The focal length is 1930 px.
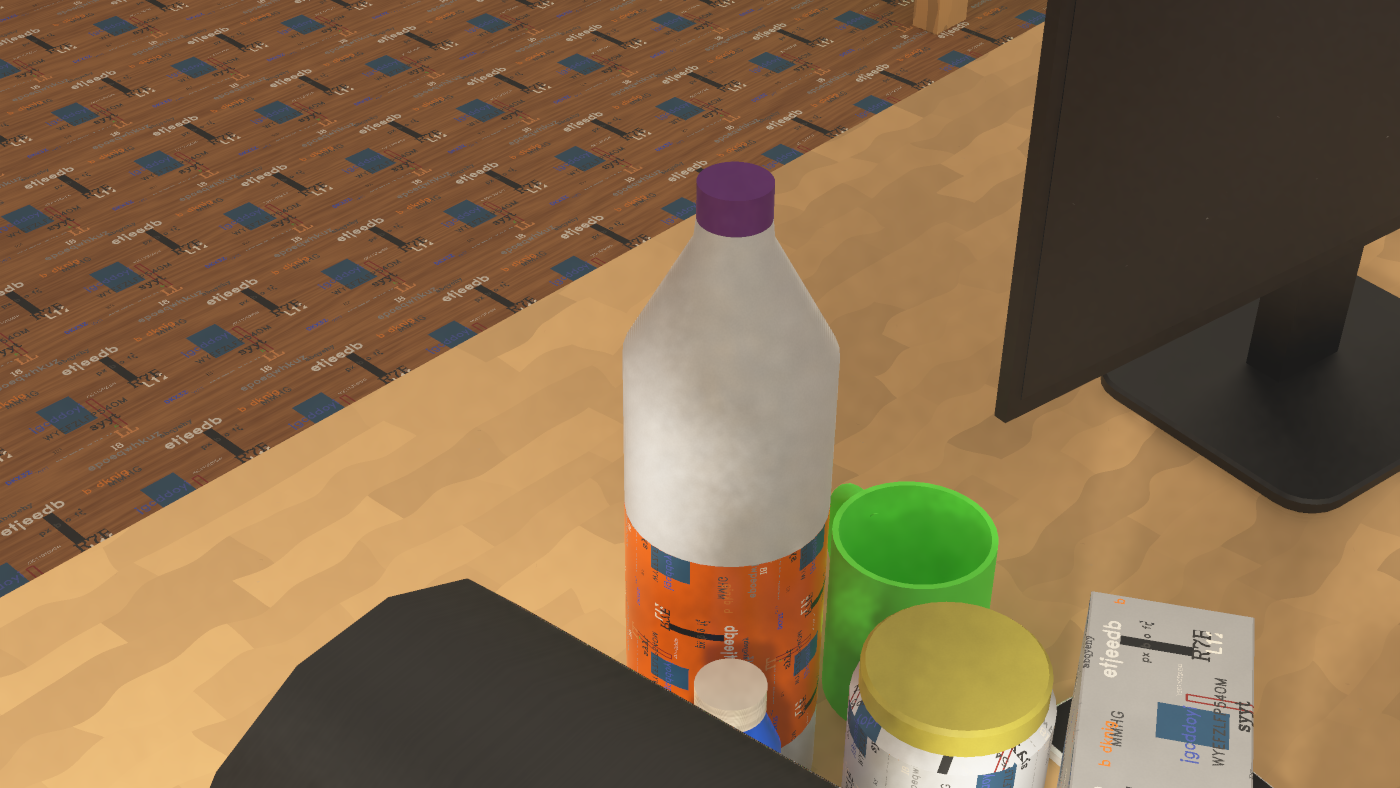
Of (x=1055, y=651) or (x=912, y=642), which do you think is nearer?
(x=912, y=642)

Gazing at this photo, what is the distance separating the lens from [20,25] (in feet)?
10.235

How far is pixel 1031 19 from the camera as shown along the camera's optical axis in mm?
3185

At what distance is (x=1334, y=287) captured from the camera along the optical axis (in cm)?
113.6

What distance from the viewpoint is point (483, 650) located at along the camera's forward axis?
36.2 centimetres

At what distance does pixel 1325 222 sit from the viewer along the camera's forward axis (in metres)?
1.071

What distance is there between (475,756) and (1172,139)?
0.683 meters

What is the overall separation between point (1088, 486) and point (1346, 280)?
0.209m

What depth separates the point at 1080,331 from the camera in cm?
97.2

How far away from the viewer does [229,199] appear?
2.687 metres

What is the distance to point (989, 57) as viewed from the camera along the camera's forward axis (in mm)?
1516

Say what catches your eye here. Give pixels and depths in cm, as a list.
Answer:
- bottle (730, 460): 76.0 cm

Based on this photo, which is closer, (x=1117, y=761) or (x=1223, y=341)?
(x=1117, y=761)

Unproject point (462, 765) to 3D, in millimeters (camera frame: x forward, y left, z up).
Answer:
(338, 42, -65)

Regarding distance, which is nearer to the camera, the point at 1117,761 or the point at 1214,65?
the point at 1117,761

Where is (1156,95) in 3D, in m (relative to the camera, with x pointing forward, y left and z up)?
(0.913, -0.216, 0.141)

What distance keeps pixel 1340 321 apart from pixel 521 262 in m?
1.541

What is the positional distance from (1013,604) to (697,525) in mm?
283
